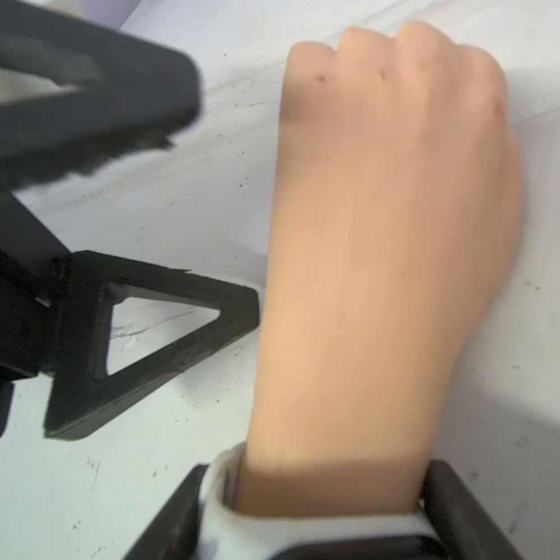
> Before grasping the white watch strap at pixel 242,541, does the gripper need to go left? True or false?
True.
